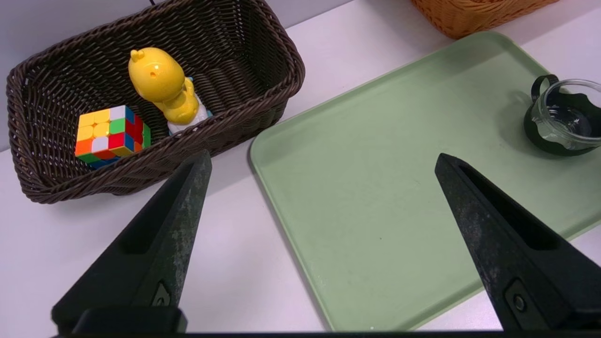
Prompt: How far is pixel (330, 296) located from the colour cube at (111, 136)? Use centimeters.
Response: 29.1 centimeters or so.

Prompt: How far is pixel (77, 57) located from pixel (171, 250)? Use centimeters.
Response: 39.0 centimeters or so.

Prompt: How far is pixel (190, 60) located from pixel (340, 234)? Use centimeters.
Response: 31.0 centimeters or so.

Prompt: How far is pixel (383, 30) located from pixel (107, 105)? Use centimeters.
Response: 41.4 centimeters or so.

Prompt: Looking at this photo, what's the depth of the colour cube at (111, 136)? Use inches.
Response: It's 13.0 inches away.

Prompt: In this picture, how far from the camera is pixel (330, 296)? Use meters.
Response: Depth: 0.306 meters.

